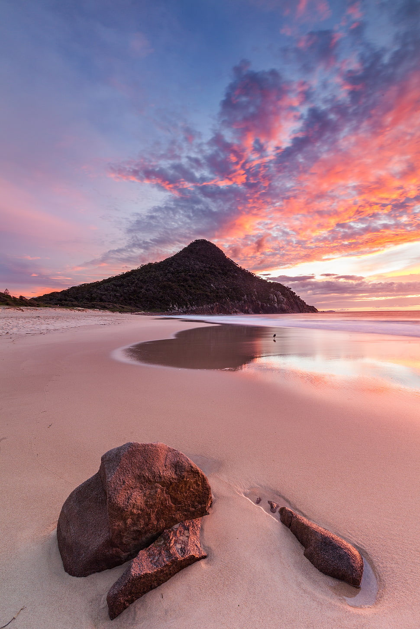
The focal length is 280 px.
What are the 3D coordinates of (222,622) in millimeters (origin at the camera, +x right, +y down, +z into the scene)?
(61, 1473, 1342)

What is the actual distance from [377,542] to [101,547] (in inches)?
67.9

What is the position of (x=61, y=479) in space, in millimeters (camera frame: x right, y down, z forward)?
(-1301, 1447, 2467)

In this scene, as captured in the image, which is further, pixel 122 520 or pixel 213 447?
pixel 213 447

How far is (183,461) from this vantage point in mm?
1975

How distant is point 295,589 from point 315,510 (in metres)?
0.67

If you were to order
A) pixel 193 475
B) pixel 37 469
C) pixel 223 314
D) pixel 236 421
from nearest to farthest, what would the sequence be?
pixel 193 475
pixel 37 469
pixel 236 421
pixel 223 314

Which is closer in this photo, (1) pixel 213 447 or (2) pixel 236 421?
(1) pixel 213 447

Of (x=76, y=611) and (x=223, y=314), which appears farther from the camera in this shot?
(x=223, y=314)

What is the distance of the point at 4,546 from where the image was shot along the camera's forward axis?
5.75ft

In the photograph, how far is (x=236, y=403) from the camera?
4363 mm

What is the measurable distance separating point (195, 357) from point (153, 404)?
4.31 m

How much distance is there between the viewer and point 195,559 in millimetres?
1632

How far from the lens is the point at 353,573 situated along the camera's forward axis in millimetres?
1552

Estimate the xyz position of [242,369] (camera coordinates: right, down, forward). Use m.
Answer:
(0.78, 1.34, 6.81)

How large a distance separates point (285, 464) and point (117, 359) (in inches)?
238

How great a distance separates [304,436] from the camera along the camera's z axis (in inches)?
129

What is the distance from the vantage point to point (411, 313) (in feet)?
185

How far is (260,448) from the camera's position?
299cm

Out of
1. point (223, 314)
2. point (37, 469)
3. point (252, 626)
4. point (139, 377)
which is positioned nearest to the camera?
point (252, 626)

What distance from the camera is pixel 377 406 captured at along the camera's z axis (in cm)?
426

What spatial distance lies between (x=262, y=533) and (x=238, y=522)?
0.56 ft

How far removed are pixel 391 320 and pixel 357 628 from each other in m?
34.0
